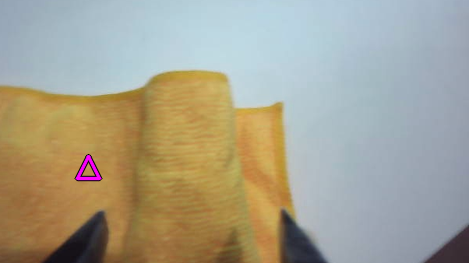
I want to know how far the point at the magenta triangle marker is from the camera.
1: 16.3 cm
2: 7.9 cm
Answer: 1
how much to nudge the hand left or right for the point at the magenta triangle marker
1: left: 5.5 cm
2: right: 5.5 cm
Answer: 1
